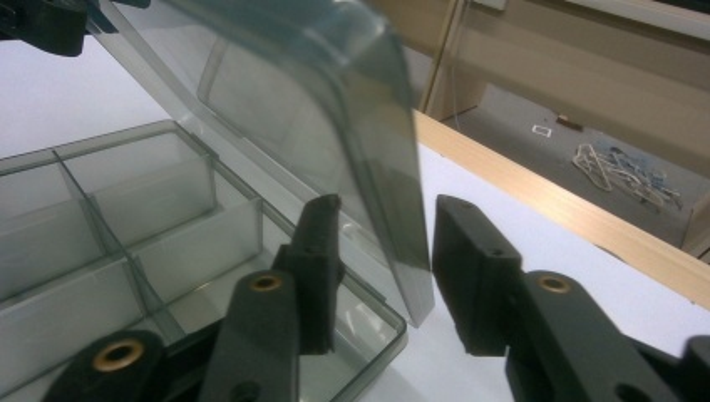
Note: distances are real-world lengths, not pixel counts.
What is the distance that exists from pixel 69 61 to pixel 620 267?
1.681 ft

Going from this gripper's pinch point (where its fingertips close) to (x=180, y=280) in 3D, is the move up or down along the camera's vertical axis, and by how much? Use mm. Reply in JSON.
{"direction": "down", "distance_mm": 29}

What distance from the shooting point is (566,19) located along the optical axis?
1.241 meters

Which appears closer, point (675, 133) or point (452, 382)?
point (452, 382)

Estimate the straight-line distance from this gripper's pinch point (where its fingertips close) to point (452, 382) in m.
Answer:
0.103

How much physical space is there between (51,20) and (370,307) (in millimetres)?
181

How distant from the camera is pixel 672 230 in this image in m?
1.459

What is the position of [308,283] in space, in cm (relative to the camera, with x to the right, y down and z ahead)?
(-0.9, 1.6, 7.3)

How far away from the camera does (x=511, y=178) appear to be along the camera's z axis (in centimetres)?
35.8

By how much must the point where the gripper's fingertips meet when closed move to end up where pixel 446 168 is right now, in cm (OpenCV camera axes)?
(7.1, -3.7, 20.1)

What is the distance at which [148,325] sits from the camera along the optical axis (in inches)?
6.52

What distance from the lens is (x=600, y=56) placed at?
122.5cm

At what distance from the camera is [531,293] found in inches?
2.56

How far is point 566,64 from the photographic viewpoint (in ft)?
4.270

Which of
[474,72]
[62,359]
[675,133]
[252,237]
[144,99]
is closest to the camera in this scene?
[62,359]

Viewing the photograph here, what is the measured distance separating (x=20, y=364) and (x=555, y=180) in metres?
1.833

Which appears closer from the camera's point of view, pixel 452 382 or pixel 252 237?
pixel 452 382

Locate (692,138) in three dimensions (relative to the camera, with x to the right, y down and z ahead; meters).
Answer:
(1.091, -0.206, 1.162)

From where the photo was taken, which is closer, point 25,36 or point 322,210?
point 322,210

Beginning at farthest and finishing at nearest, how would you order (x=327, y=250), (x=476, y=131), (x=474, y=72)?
(x=476, y=131)
(x=474, y=72)
(x=327, y=250)

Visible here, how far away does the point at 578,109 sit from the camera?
134.5 centimetres

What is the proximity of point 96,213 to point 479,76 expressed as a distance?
161.0cm

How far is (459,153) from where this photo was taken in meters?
0.380

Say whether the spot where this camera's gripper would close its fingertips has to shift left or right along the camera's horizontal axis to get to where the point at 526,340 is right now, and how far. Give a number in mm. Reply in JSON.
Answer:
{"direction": "right", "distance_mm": 22}

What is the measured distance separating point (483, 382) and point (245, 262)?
0.446 ft

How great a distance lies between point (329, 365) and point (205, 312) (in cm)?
6.6

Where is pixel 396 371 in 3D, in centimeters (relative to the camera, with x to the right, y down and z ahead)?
(2.0, 8.0, 17.1)
